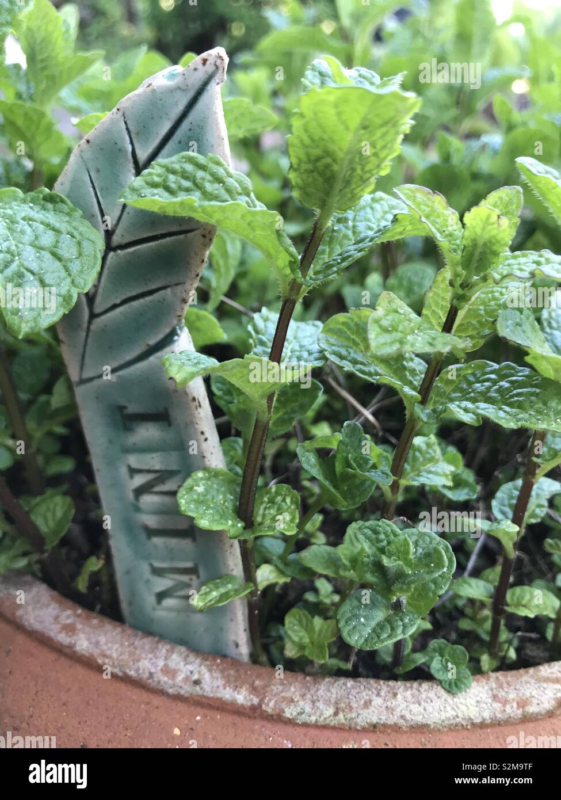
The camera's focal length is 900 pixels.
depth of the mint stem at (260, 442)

About 19.8 centimeters

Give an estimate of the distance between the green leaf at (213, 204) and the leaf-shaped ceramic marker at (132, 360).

About 5.3 centimeters

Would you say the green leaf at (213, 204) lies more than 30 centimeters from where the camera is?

No

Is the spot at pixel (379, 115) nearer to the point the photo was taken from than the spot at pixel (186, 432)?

Yes

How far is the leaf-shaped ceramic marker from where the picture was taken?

About 20.5 centimeters

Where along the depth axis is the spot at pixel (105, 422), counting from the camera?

About 21.4 centimeters

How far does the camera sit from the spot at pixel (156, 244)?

About 19.4 centimeters

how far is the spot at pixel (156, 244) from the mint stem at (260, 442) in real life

About 4.8 centimeters

